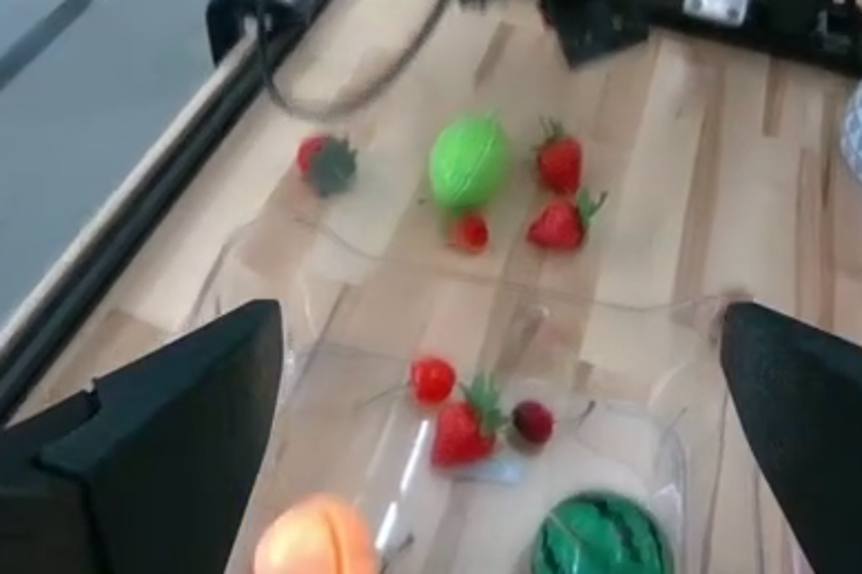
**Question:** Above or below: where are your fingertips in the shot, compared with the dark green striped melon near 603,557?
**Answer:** above

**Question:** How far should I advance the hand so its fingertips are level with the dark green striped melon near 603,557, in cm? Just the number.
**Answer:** 13

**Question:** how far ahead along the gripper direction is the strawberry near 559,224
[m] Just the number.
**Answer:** 0.32

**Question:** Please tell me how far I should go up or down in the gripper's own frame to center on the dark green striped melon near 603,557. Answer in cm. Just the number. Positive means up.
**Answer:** -18

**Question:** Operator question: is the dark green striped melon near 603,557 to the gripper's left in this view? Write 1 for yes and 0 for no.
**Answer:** 0

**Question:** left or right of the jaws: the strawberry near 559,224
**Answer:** right

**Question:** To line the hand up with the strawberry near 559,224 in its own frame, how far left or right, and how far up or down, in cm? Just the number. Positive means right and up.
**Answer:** 6, -11

